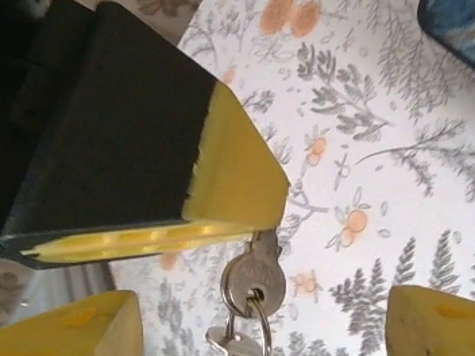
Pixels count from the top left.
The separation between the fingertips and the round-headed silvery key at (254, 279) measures 4 cm.
